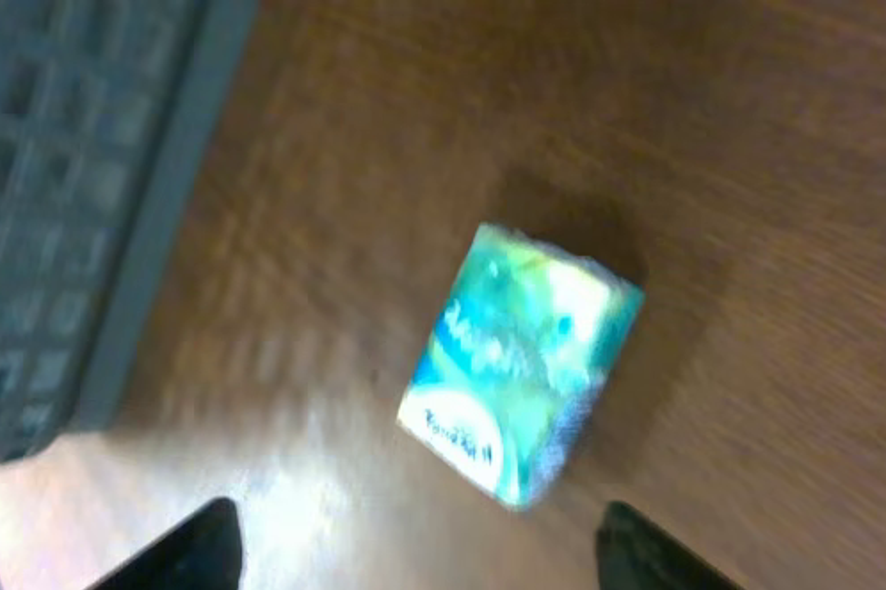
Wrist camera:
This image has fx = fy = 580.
Relative to where the gripper currently aims, the grey perforated basket near (36, 103) lies 17.3cm to the left and 5.2cm up.
Relative to the gripper, the green-and-yellow foil green tea packet near (538, 317) is on the right.
